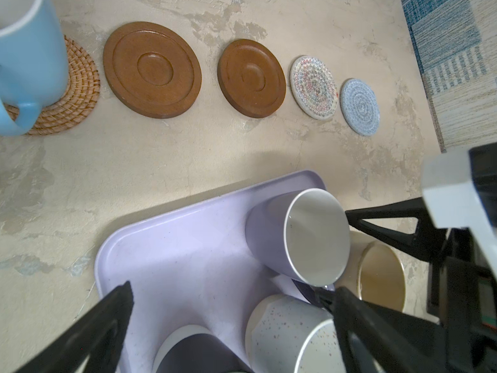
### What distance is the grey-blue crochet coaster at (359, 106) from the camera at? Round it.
41 cm.

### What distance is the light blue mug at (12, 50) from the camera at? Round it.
13 cm.

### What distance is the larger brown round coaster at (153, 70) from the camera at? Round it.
25 cm.

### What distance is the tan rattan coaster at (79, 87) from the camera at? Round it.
22 cm.

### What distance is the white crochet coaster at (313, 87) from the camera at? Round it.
36 cm.

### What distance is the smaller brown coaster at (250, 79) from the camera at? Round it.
31 cm.

